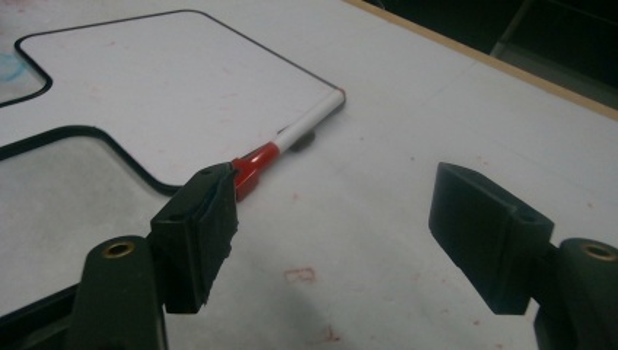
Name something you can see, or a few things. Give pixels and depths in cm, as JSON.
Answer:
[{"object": "marker", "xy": [292, 137], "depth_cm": 19.6}]

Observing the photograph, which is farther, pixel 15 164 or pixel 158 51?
pixel 158 51

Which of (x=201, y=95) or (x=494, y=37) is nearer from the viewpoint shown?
(x=201, y=95)

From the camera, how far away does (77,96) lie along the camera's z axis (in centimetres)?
19.8

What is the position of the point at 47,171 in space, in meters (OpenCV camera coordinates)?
(-0.132, -0.002, 0.159)

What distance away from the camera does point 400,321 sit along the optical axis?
0.137m

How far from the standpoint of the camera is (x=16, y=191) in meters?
0.148

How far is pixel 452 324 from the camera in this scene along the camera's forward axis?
5.54 inches

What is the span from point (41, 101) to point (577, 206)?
35.3 cm

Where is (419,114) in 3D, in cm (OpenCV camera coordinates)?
(9.1, -5.0, 26.1)

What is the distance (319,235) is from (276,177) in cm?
4.4

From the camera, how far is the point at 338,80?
0.907 ft

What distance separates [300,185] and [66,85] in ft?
0.550

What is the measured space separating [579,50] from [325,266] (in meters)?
1.674

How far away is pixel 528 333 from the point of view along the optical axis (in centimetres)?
14.4

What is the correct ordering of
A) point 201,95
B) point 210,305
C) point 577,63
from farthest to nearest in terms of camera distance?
point 577,63 > point 201,95 > point 210,305

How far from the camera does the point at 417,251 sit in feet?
0.541

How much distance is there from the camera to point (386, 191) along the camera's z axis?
0.191 meters
